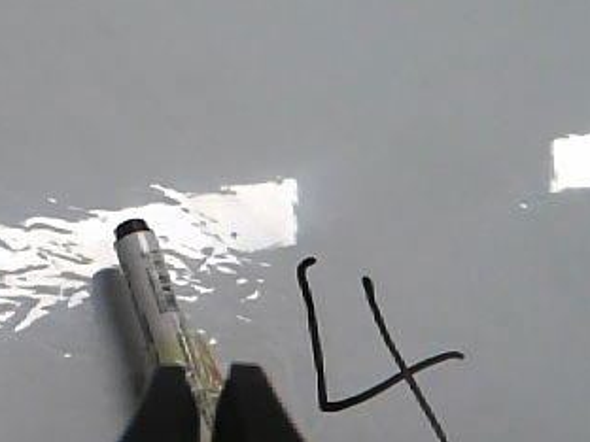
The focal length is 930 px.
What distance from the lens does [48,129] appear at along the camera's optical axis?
37.7 cm

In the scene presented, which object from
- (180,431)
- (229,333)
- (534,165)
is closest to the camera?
(180,431)

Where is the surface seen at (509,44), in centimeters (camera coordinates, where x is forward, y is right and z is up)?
(51.7, 11.6, 9.7)

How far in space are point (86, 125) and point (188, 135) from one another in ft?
0.15

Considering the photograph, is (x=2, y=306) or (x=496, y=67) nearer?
(x=2, y=306)

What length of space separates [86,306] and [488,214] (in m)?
0.20

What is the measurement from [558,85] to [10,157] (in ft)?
0.99

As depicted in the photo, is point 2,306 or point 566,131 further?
point 566,131

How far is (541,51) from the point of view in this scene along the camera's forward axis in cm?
52.5

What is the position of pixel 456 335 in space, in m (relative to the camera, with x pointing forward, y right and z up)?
(0.410, 0.068, -0.048)

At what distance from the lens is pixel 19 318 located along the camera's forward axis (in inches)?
13.21

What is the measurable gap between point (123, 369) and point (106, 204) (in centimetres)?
6.9

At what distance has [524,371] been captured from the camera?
1.360 ft

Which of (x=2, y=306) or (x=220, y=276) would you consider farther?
(x=220, y=276)

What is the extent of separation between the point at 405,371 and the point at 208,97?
0.480 ft

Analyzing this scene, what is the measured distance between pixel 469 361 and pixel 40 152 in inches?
7.85

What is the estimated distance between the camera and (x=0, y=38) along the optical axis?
0.39m

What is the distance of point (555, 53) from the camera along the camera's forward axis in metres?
0.53

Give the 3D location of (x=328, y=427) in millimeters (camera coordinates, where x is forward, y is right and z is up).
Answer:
(365, 12, -79)

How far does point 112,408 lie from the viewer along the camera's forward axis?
13.16 inches

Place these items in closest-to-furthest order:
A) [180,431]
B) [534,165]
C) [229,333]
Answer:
[180,431]
[229,333]
[534,165]

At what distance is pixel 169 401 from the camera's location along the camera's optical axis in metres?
0.10

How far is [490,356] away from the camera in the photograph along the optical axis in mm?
412
